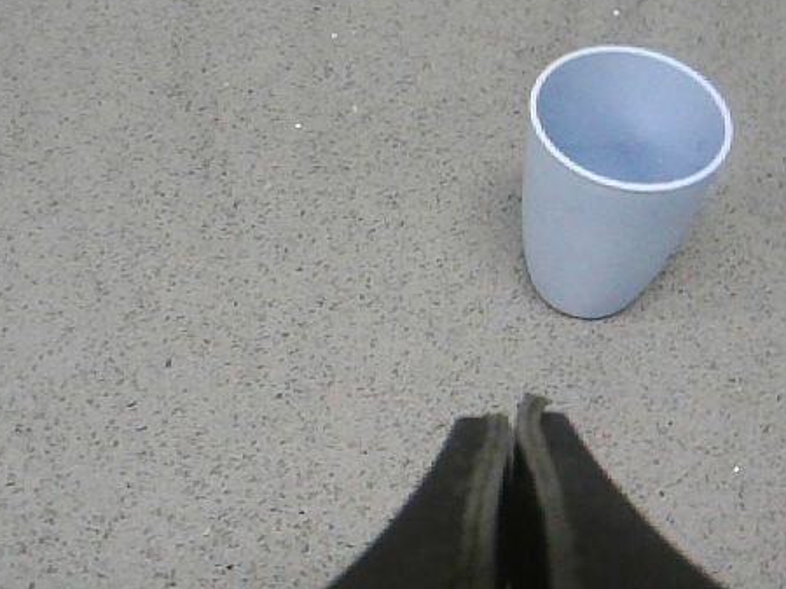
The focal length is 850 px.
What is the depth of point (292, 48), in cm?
48.5
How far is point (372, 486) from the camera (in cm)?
33.7
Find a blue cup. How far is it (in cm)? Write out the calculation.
Pixel: (631, 137)
Opposite edges: (614, 313), (636, 48)
Apparent size = sqrt((636 - 614)^2 + (313 - 48)^2) = 266 px
True size: about 11.6 cm
Distance from the camera = focal length * true size / apparent size = 850 * 11.6 / 266 = 37.1 cm
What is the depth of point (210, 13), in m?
0.495
